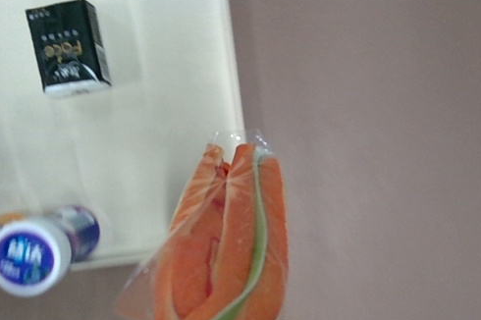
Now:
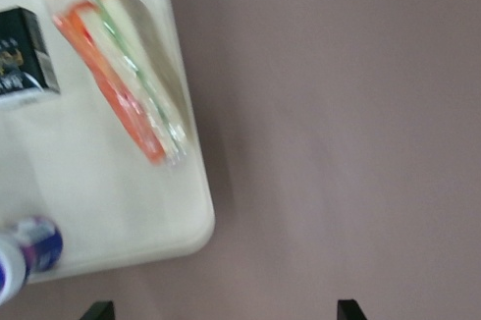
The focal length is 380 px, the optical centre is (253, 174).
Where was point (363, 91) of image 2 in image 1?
[408, 107]
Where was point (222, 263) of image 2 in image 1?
hidden
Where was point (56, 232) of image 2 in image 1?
[95, 223]
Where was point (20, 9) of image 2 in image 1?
[83, 1]
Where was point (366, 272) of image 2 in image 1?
[397, 284]
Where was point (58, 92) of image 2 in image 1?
[110, 84]
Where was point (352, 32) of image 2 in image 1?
[401, 49]
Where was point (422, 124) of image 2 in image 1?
[462, 142]
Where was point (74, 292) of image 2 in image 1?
[106, 284]
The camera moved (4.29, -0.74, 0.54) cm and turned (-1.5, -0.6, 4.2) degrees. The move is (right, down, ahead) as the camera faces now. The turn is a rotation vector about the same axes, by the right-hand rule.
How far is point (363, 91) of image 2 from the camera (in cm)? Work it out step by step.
Match in image 1: (408, 107)
Lens distortion: small
Corrected for the turn = (408, 107) rotated by (1.5, 0.6, -4.2) degrees = (408, 85)
Shift in x = 408 − 363 = 45 px
Pixels from centre = 408 − 253 = 155 px
Depth = (focal length × move right − pixels from centre × move ahead) / shift = (380 × 4.29 − 155 × 0.54) / 45 = (1630.2 − 83.7) / 45 = 1546.5 / 45 = 34.4 cm
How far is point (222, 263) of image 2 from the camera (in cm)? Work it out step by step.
Match in image 1: hidden, so can't triangulate
Estimated depth ≈ 36.3 cm
